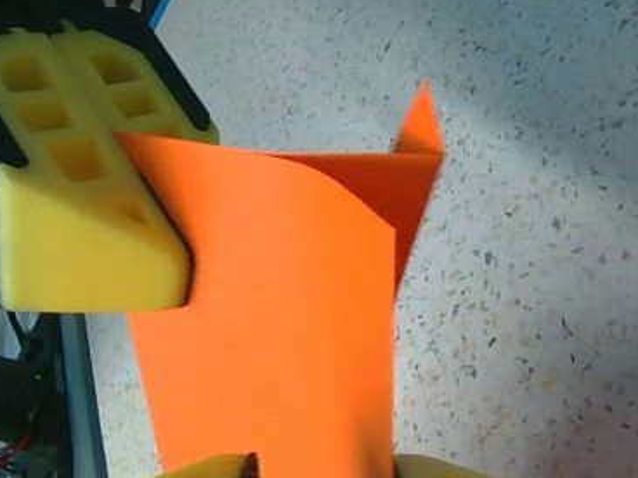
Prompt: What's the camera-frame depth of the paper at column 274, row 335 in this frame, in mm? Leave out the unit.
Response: 112

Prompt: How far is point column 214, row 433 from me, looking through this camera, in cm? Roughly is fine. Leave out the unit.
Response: 14

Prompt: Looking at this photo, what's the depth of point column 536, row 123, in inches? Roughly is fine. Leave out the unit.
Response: 9

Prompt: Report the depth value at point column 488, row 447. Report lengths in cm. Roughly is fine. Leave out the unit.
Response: 21

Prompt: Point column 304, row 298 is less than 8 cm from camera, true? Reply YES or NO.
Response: NO.

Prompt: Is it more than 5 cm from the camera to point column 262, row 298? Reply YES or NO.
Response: YES.

